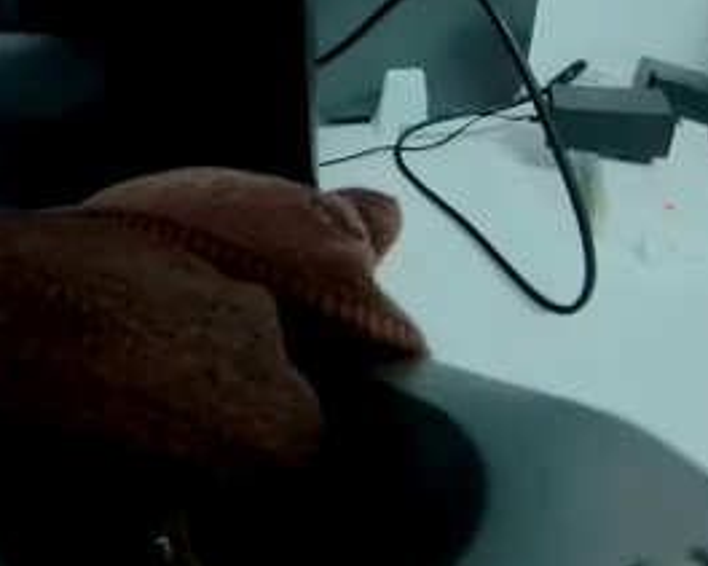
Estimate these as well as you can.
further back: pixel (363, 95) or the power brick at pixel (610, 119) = Pixel (363, 95).
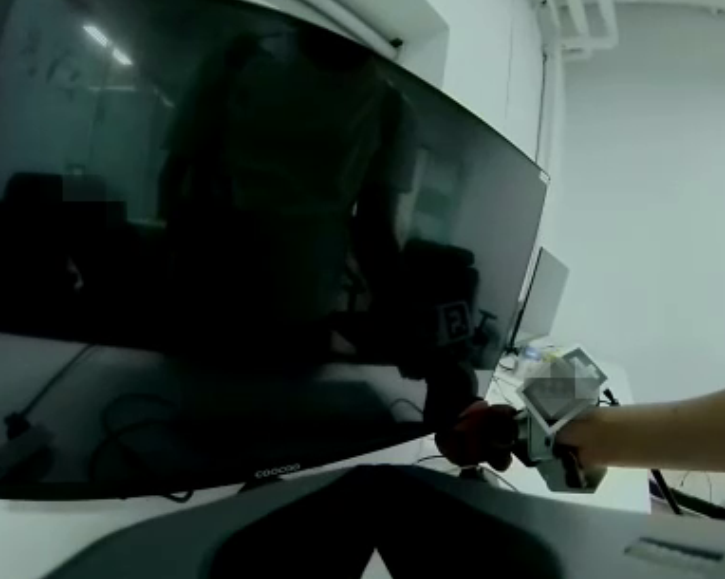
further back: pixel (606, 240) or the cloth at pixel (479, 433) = Pixel (606, 240).
